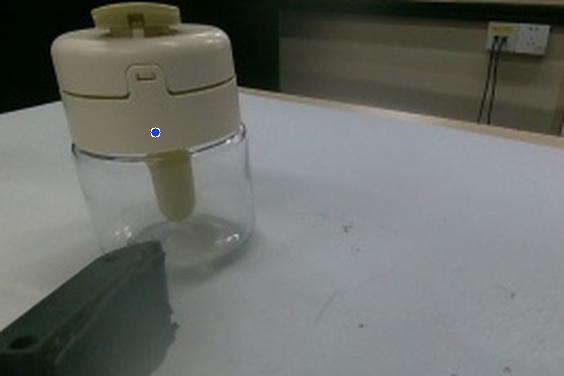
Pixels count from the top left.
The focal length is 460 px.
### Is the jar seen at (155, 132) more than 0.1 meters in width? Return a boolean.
False

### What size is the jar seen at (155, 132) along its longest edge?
About 0.124 meters, I think.

